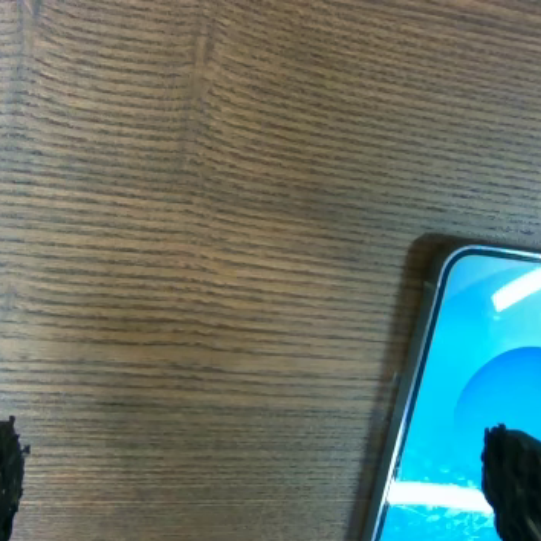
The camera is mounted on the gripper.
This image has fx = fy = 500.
need to line up on the phone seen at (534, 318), how much each way
(A) 7.6 centimeters right and 0.1 centimeters up
(B) 7.6 centimeters left and 0.1 centimeters up

A

How far must the end effector move forward until its tips are level with the phone?
(A) 4.8 centimeters
(B) 2.3 centimeters

A

